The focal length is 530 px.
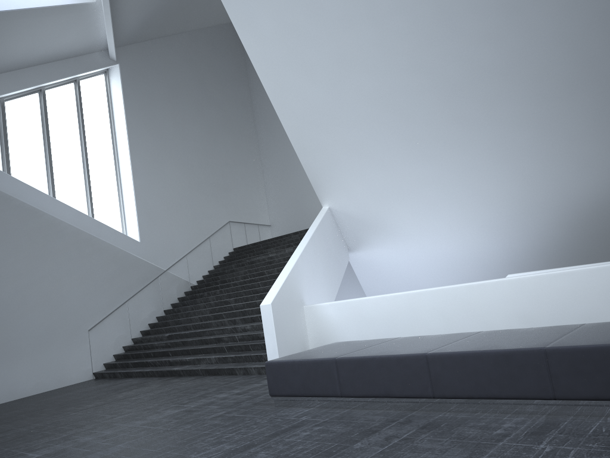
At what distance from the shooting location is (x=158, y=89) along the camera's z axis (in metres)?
18.7

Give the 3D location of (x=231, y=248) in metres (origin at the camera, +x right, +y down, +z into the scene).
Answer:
(-2.92, 0.77, 20.96)

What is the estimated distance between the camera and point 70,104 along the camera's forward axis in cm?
1575

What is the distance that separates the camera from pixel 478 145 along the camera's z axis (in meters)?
10.7

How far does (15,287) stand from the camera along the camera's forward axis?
40.7ft

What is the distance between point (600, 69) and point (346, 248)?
31.2 feet

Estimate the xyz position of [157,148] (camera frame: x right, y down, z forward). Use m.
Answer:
(-5.03, -2.74, 18.03)

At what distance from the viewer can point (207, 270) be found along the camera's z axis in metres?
19.3

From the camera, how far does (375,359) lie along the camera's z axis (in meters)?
5.61

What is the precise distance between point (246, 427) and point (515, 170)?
7.80 m

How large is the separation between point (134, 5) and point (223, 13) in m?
7.48

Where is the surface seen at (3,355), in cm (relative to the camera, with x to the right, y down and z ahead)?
(-674, 283, 1183)

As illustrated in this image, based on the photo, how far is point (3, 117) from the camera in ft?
44.4

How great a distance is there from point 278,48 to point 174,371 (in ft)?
23.8

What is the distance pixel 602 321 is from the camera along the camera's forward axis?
7564 millimetres

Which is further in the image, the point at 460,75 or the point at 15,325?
the point at 15,325

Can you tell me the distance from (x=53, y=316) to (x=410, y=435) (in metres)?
11.2

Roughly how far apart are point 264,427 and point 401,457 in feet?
6.70

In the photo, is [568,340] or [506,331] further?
[506,331]

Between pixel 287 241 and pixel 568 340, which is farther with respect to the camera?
pixel 287 241

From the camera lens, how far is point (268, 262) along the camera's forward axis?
54.8ft

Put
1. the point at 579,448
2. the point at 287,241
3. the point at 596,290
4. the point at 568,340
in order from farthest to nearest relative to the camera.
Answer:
the point at 287,241 > the point at 596,290 > the point at 568,340 > the point at 579,448

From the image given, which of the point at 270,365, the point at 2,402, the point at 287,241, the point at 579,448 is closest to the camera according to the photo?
the point at 579,448
